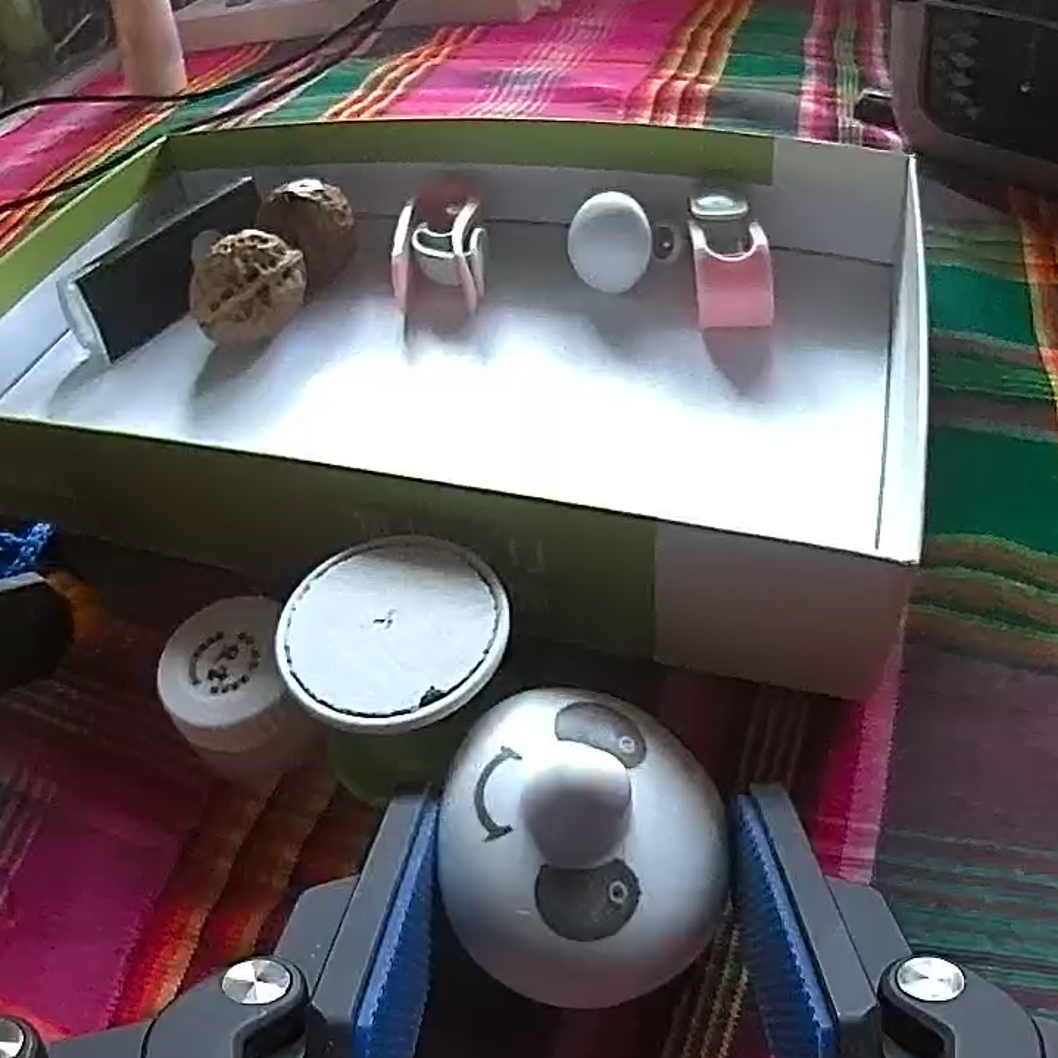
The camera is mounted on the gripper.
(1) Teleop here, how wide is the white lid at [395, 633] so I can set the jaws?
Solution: Something like 3.4 cm.
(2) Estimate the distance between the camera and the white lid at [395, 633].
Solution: Close to 12.5 cm.
